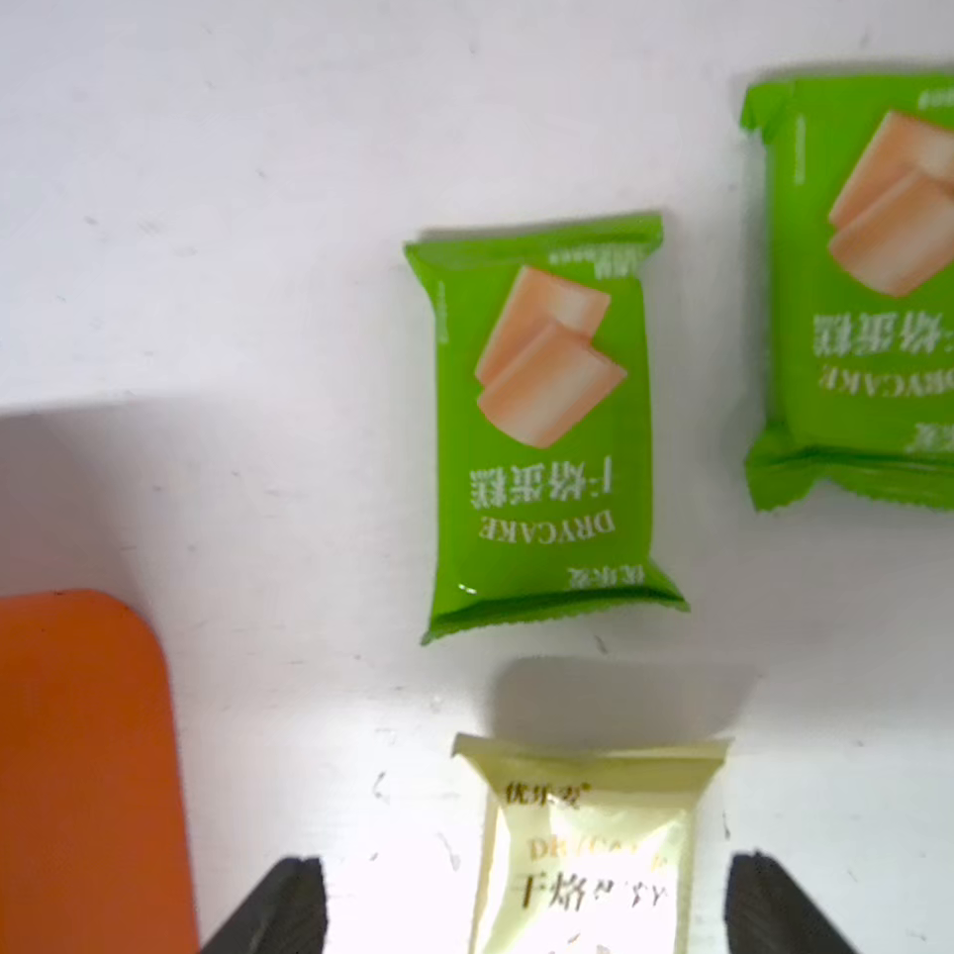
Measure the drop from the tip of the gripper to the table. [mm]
51 millimeters
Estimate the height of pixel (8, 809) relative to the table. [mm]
43 millimeters
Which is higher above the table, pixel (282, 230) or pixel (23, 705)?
pixel (23, 705)
